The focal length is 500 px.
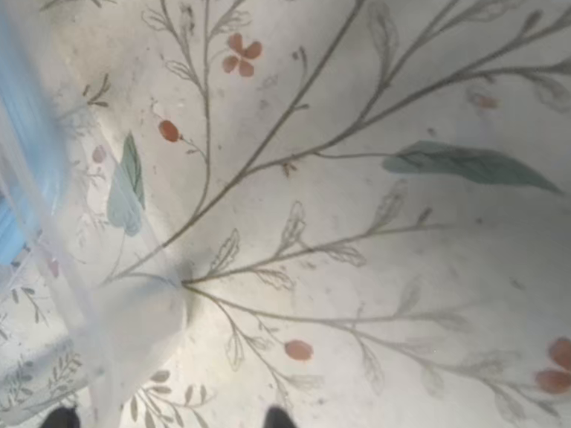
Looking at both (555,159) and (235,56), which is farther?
(235,56)

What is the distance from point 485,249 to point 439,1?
5.4 centimetres

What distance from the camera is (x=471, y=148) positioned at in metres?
0.125

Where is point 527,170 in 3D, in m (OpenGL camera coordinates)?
(0.050, 0.010, -0.122)

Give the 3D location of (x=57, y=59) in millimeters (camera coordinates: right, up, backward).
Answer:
(-83, 53, -166)

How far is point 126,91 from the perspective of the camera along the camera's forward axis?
6.19 inches

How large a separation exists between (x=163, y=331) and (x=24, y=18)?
0.121 metres

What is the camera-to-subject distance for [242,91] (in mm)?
142

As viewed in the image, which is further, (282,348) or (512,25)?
(282,348)

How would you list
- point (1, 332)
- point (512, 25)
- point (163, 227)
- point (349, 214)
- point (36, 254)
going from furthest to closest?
point (1, 332) > point (36, 254) > point (163, 227) > point (349, 214) > point (512, 25)

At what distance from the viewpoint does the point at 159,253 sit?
0.539 feet

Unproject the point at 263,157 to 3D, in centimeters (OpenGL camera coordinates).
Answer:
(-0.7, 1.5, -14.4)

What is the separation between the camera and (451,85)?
0.123m

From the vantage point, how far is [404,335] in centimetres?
13.9

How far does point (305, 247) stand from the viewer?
144 mm

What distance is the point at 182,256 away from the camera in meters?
0.161

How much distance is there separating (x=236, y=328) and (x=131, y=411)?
5.8 cm

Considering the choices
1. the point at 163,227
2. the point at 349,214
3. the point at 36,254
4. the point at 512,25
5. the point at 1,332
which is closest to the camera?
the point at 512,25

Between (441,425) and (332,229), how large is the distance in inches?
1.98

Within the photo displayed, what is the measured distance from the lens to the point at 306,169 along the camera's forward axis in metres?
0.140

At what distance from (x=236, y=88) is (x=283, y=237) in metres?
0.042

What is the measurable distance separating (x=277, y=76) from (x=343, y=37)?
0.019 m
